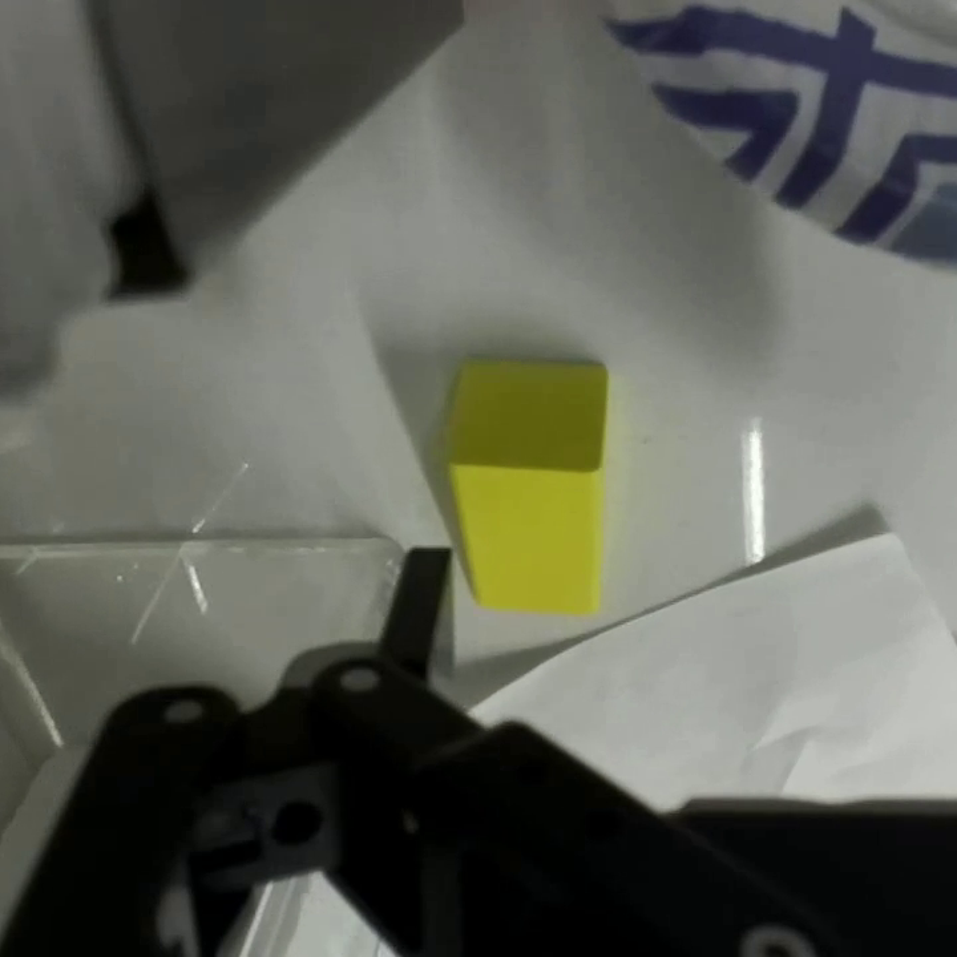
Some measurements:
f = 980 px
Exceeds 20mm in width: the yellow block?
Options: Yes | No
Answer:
Yes
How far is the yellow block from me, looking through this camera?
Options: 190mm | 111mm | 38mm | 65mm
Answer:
190mm
